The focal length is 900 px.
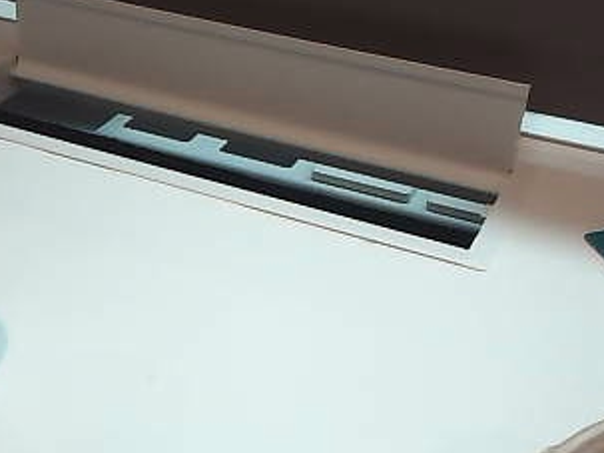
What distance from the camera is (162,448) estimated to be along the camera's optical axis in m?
0.372

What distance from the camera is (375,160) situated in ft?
1.890

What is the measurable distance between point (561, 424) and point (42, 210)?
1.004ft

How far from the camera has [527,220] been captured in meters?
0.522

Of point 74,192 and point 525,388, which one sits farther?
point 74,192

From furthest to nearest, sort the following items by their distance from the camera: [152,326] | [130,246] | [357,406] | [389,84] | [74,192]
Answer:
[389,84]
[74,192]
[130,246]
[152,326]
[357,406]

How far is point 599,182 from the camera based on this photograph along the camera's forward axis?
55.9cm

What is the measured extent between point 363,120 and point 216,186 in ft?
0.355

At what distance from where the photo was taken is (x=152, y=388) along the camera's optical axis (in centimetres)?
40.2

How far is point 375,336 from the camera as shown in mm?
435

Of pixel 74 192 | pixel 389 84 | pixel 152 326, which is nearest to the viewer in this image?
pixel 152 326

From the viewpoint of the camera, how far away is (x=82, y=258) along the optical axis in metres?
0.482

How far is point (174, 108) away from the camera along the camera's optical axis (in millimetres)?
629

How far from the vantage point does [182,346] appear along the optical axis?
426 mm

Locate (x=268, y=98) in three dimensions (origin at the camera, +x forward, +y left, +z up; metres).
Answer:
(0.609, 0.023, 0.083)

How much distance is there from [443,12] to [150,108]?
203mm

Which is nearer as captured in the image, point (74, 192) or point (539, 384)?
point (539, 384)

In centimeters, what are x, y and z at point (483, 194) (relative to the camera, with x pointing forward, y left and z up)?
(54.6, -10.7, 1.8)

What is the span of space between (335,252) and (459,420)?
5.27 inches

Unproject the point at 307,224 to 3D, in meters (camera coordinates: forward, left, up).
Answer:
(0.515, -0.003, 0.001)

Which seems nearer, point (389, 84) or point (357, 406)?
point (357, 406)

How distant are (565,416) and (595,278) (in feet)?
0.350

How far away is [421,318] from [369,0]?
0.770ft
